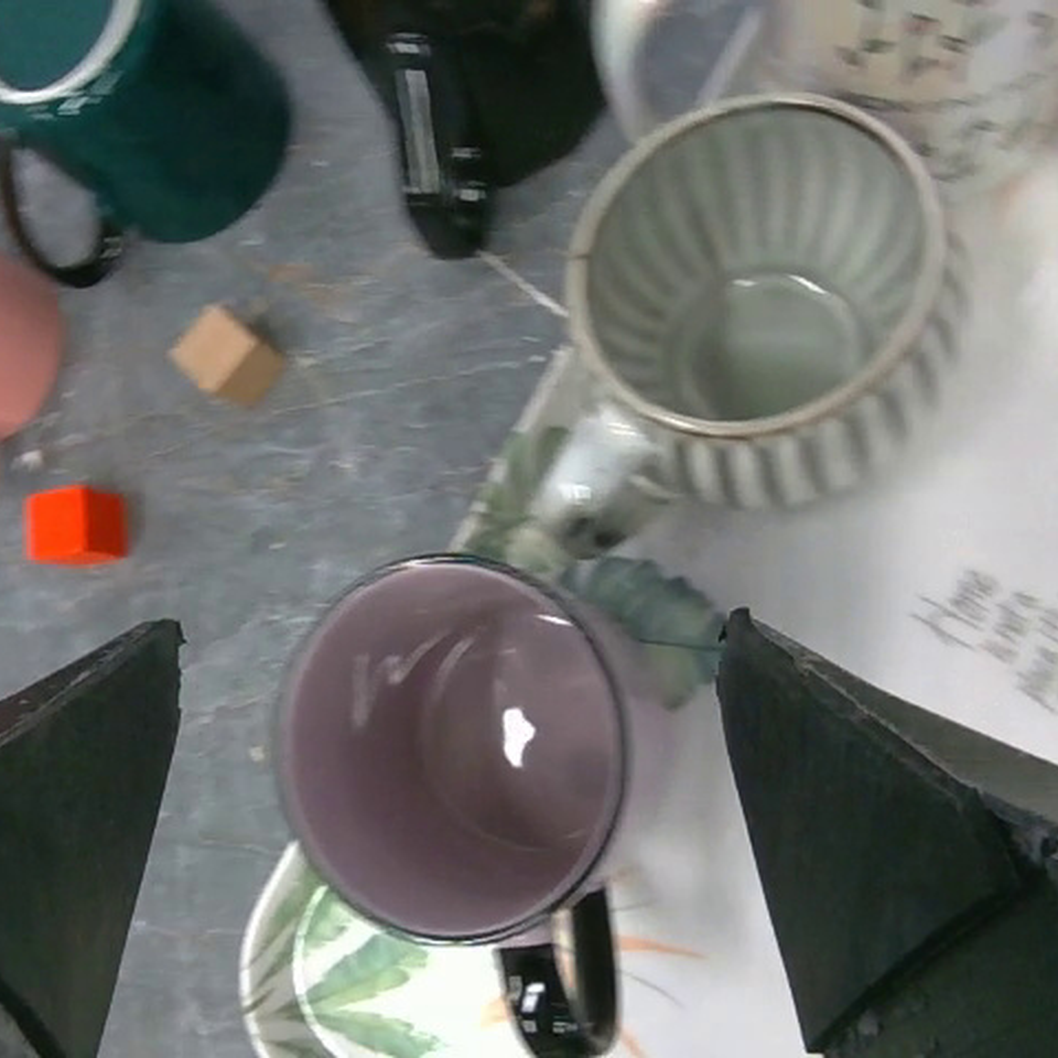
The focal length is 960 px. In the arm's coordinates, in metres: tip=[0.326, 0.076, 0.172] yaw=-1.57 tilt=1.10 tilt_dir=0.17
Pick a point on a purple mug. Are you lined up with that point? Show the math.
Purple mug: at (472, 759)
Going straight down, the gripper lands at: (614, 672)
Error right in the picture ~ -0.043 m
Error up in the picture ~ -0.027 m
Picture right, in the arm's axes = (cos(yaw), sin(yaw)) = (cos(-1.57), sin(-1.57)) = (0.001, -1.000)
Picture up, in the arm's axes = (-sin(yaw), cos(yaw)) = (1.000, 0.001)
Move = error right * picture right + error up * picture up = -0.043 * (0.001, -1.000) + (-0.027) * (1.000, 0.001) = (-0.027, 0.043) m
New position = tip + move = (0.326, 0.076) + (-0.027, 0.043) = (0.299, 0.119) m
Length of the move = sqrt((-0.027)**2 + 0.043**2) = 0.051 m
Lined up (within 0.02 m)? 0.051 >= 0.02, so no
